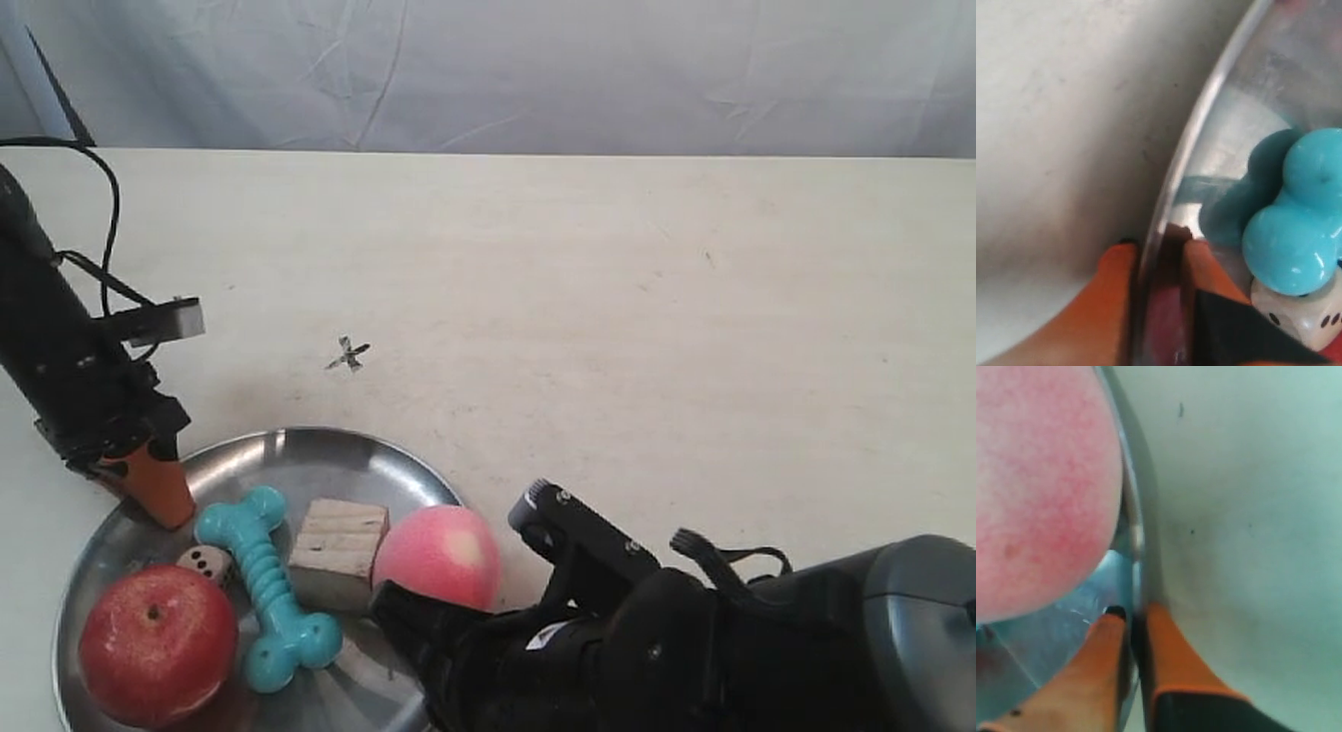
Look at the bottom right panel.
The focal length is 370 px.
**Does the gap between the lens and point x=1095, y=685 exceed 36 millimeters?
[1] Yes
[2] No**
[1]

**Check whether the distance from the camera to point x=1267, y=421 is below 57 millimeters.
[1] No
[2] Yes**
[1]

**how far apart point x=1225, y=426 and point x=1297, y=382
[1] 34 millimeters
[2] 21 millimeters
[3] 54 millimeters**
[2]

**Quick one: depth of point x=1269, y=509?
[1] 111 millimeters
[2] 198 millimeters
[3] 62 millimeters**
[1]

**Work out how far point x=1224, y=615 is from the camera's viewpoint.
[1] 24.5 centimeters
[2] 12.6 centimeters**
[2]

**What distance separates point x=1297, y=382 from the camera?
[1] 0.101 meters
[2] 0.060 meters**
[1]

